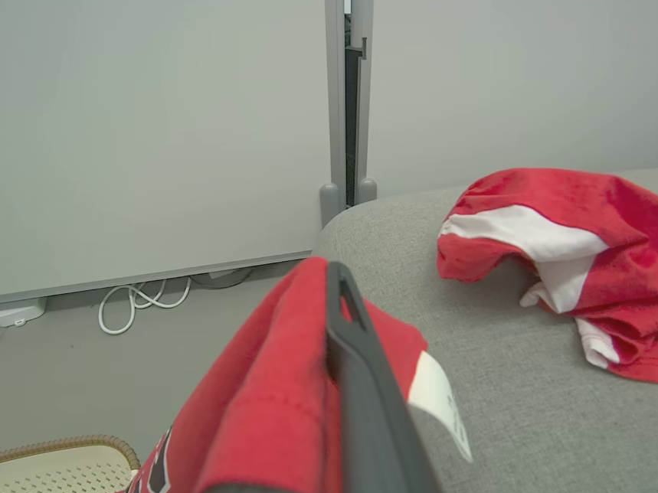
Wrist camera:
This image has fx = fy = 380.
Input: Depth reading at the surface at <288, 256>?
a: 84 cm
b: 45 cm
c: 155 cm
d: 287 cm
Output: a
Input: depth check: the surface at <499, 227> beyond the surface at <345, 161>?
a: No
b: Yes
Output: a
Input: Would you say the surface at <375, 166> or the surface at <429, 16> is farther from the camera?
a: the surface at <429, 16>
b: the surface at <375, 166>
Output: b
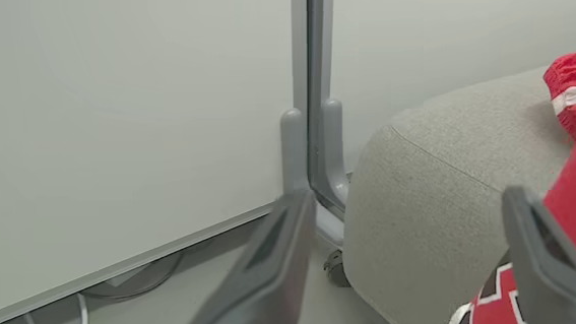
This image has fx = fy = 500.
Input: Depth reading at the surface at <0, 72>?
a: 37 cm
b: 59 cm
Output: b
Input: depth check: the surface at <339, 153> beyond the surface at <412, 153>?
a: No
b: Yes
Output: b
Input: Would you say the surface at <413, 258> or the surface at <393, 66> is farther from the camera?
a: the surface at <393, 66>
b: the surface at <413, 258>
Output: a
